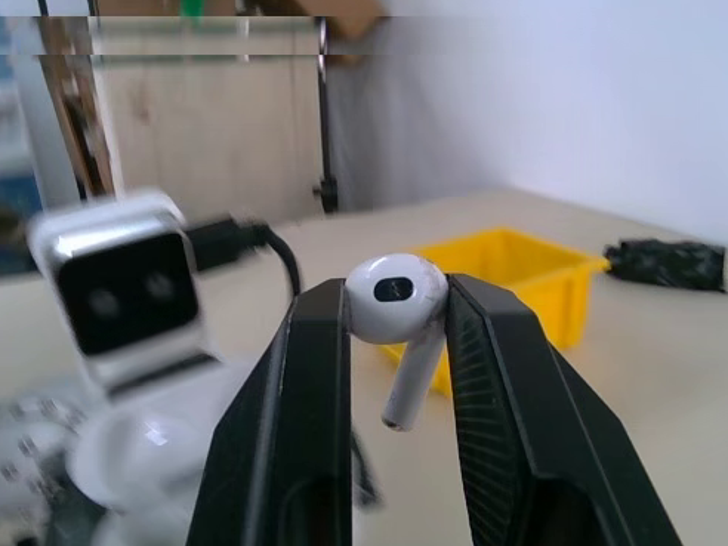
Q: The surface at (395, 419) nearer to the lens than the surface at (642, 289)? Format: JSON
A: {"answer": true}
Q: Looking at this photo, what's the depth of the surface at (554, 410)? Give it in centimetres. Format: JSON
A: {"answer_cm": 6.5}
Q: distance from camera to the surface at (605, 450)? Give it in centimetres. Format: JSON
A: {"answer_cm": 6.2}
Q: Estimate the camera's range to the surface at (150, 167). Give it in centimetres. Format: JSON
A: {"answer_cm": 107.5}
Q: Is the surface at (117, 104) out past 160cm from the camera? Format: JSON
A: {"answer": false}
